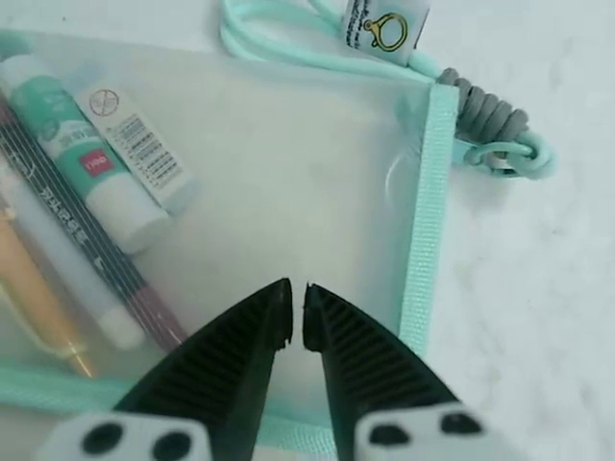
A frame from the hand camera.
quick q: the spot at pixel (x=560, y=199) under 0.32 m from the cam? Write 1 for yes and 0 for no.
1
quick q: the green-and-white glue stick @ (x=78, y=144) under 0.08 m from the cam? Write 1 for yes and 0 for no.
0
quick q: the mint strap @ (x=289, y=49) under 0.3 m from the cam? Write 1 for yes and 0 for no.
1
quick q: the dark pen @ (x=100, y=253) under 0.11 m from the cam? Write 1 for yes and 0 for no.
0
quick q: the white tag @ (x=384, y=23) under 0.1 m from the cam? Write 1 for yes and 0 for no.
0
